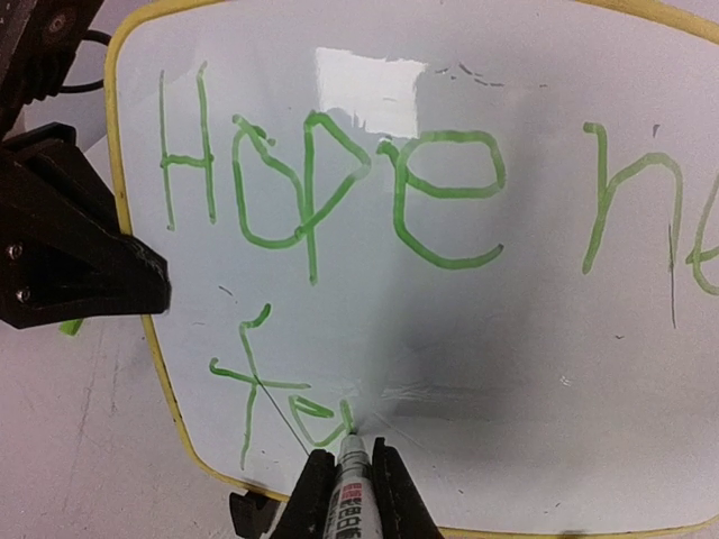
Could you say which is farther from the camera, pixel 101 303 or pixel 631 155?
pixel 101 303

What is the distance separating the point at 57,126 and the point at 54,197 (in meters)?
0.067

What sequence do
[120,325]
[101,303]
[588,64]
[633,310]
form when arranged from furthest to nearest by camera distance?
[120,325] → [101,303] → [633,310] → [588,64]

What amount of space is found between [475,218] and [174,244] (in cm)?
10.2

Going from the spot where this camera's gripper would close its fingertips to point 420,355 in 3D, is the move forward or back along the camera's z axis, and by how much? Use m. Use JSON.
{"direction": "forward", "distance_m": 0.029}

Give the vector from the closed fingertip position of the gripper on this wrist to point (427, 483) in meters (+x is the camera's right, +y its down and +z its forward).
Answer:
(0.030, 0.040, 0.053)

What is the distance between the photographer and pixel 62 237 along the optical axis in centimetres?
11.0

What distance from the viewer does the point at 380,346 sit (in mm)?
125

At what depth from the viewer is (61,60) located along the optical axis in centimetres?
10.5

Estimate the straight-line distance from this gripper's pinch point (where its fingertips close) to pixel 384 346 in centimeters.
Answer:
4.1

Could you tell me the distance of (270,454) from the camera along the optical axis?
0.164 m

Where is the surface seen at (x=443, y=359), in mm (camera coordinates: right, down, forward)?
(30, 29, 121)

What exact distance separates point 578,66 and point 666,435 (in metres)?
0.136

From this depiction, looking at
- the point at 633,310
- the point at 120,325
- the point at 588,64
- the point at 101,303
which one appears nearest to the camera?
the point at 588,64

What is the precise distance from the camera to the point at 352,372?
0.132 m

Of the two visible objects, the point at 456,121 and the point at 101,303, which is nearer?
the point at 456,121

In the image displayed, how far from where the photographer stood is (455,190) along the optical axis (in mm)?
100

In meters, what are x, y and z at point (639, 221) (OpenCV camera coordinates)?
(0.081, -0.014, 0.088)

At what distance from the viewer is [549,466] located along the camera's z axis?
126 mm

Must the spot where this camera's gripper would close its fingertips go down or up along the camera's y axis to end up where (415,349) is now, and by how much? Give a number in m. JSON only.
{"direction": "up", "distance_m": 0.026}

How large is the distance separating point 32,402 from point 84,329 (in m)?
0.081

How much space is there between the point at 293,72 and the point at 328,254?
0.055 metres

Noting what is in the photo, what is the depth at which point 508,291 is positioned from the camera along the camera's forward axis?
10.7 centimetres

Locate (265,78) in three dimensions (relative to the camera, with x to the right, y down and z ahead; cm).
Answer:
(-2.5, -5.5, 9.9)

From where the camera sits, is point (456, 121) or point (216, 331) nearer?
point (456, 121)

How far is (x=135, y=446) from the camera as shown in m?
0.209

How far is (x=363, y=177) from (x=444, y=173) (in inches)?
0.87
